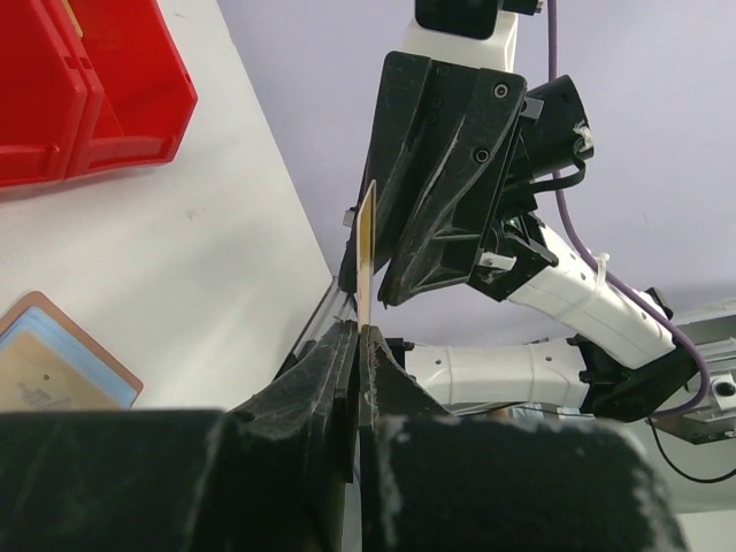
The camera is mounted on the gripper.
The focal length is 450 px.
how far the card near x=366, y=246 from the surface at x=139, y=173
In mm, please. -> 337 mm
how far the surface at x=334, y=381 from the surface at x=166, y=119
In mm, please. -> 366 mm
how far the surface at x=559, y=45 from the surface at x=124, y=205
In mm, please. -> 588 mm
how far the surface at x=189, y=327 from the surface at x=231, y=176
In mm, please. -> 216 mm
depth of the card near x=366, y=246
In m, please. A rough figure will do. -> 0.15 m
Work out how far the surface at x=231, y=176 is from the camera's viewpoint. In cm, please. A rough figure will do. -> 55 cm
